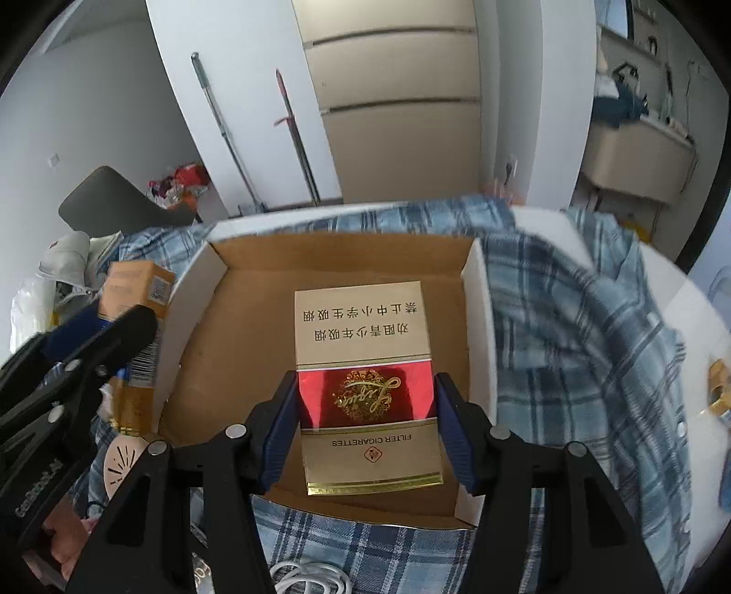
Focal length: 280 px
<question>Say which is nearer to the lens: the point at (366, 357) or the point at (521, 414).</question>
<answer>The point at (366, 357).</answer>
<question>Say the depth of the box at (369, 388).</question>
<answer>Approx. 10.7 centimetres.</answer>
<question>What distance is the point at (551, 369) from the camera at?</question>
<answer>Approx. 16.3 centimetres.</answer>
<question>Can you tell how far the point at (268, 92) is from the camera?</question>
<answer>Approx. 106.2 centimetres.</answer>
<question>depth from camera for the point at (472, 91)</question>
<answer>Approx. 63.9 centimetres.</answer>
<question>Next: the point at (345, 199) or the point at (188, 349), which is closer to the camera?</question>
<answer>The point at (188, 349).</answer>
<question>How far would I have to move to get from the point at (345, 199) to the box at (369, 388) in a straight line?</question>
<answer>Approx. 103.9 centimetres.</answer>
